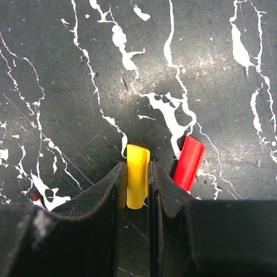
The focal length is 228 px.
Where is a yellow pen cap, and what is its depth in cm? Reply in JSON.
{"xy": [137, 183], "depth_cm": 14.7}
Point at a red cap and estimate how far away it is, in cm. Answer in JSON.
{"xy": [189, 163], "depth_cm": 14.1}
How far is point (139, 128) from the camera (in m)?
0.15
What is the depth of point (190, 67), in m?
0.14
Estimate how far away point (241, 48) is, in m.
0.14
